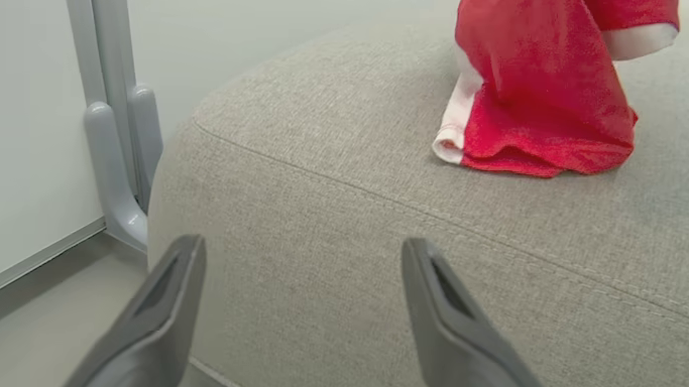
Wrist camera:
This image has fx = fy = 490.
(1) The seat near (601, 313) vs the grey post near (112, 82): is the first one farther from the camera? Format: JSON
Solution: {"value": false}
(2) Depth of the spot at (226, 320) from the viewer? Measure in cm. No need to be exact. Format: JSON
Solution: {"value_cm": 39}
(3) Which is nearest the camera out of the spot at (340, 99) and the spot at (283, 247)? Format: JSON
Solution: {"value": "spot at (283, 247)"}
